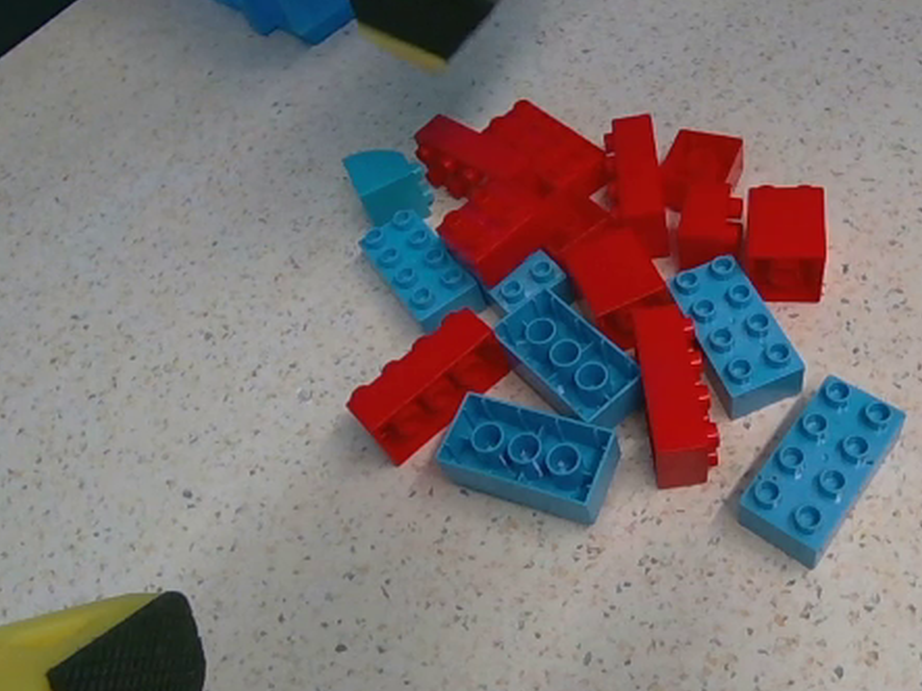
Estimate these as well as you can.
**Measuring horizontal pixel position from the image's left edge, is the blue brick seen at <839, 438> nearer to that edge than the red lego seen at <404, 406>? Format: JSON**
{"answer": "no"}

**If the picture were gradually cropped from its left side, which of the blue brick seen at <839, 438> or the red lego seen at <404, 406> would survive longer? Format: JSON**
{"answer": "the blue brick"}

